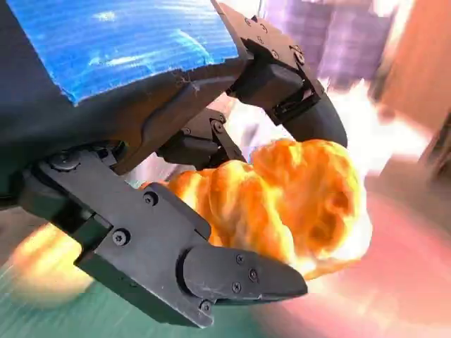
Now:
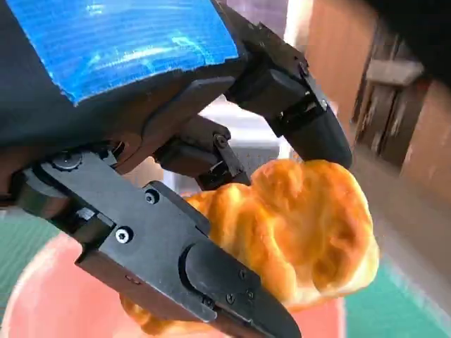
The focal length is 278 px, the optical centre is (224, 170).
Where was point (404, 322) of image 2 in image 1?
out of view
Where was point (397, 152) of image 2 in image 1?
out of view
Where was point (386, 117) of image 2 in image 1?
out of view
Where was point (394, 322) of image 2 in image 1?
out of view
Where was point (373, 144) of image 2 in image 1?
out of view
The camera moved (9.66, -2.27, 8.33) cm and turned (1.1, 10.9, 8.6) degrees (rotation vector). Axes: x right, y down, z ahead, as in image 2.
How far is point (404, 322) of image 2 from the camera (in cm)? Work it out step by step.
Same point in image 1: out of view, so can't triangulate
Estimated depth ≈ 26.3 cm
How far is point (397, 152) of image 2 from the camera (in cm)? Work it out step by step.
Same point in image 1: out of view, so can't triangulate
Estimated depth ≈ 221.0 cm
